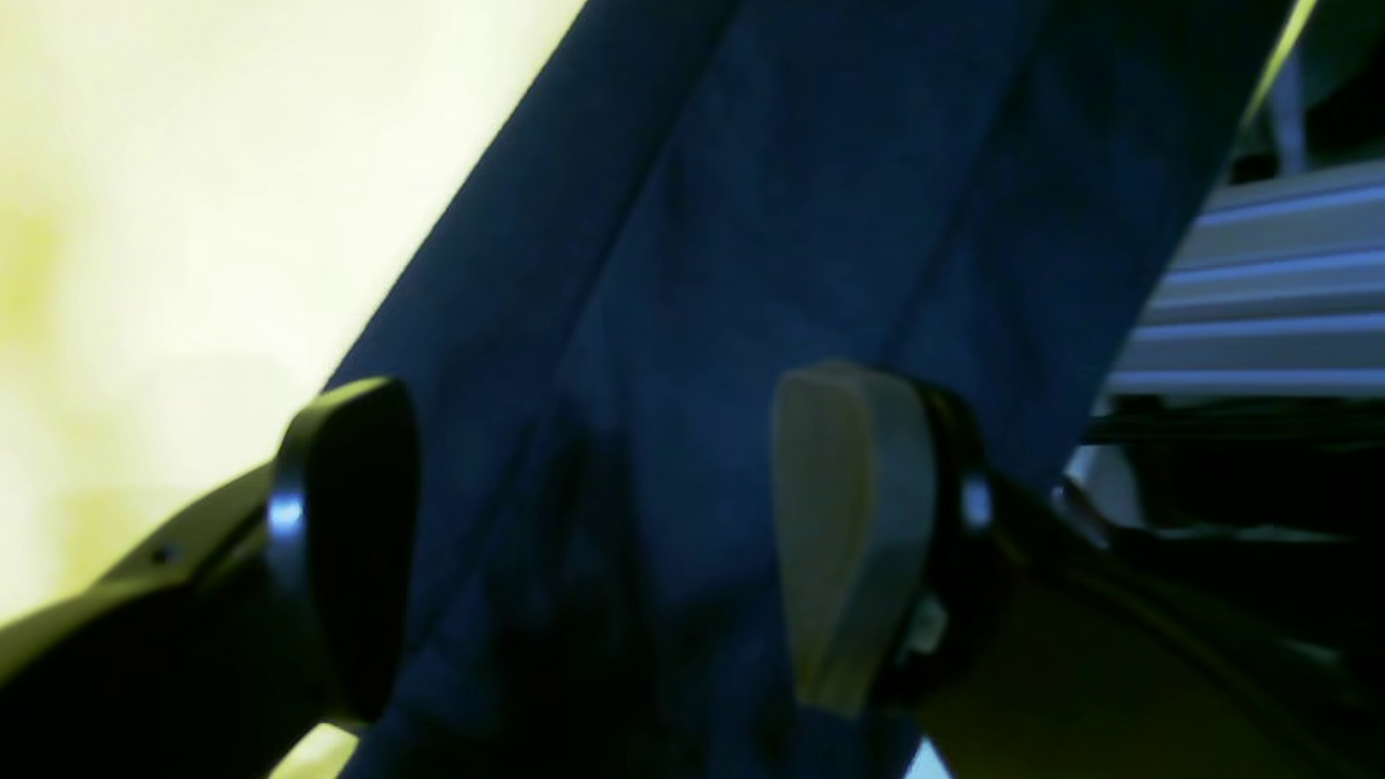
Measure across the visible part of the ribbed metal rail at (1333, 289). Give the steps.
Real size ≈ 7.9 cm
Opposite edges: (1333, 169), (1333, 395)
Size in the image = 395 − 169 = 226 px
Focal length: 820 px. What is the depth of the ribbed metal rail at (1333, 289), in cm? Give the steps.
Depth = focal length × real size ÷ size in the image = 820 × 7.9 ÷ 226 = 28.7 cm
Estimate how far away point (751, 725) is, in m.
0.211
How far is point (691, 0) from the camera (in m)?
0.185
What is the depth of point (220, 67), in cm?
15.5
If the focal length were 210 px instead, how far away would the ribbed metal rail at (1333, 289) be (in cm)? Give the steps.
Depth = focal length × real size ÷ size in the image = 210 × 7.9 ÷ 226 = 7.3 cm
